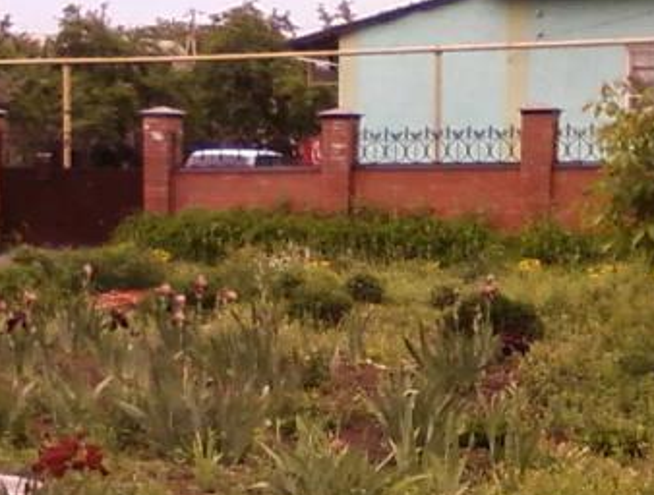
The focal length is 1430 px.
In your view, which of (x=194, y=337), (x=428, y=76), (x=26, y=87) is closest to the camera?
(x=194, y=337)

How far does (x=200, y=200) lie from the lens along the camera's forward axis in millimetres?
17879

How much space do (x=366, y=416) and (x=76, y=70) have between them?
21333 mm

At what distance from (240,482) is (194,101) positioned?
21912 millimetres

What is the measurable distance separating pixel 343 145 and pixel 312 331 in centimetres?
729

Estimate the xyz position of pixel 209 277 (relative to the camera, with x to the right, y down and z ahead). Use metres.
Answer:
(-1.00, 0.26, 12.20)

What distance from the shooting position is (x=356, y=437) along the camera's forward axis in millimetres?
6960

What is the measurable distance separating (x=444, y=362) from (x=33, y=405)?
2.12 meters

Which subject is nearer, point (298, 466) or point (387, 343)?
point (298, 466)

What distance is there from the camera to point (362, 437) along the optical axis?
695 centimetres

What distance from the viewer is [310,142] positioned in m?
25.7

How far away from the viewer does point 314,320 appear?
410 inches

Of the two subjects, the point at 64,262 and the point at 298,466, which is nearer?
the point at 298,466

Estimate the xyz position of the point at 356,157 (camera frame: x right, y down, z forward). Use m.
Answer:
(0.35, -1.07, 17.17)

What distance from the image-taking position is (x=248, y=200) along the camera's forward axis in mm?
17605

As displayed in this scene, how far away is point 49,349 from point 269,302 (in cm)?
234

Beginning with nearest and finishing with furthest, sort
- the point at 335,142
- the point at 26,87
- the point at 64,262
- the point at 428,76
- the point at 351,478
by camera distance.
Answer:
the point at 351,478
the point at 64,262
the point at 335,142
the point at 428,76
the point at 26,87

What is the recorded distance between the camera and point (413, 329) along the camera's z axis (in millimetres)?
9780

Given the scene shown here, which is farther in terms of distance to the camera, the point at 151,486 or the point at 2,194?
the point at 2,194

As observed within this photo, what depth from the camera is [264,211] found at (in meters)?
17.1

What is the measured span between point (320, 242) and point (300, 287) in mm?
5157

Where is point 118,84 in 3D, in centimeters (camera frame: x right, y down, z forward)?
(-391, -307, 2693)

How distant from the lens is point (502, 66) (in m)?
20.9
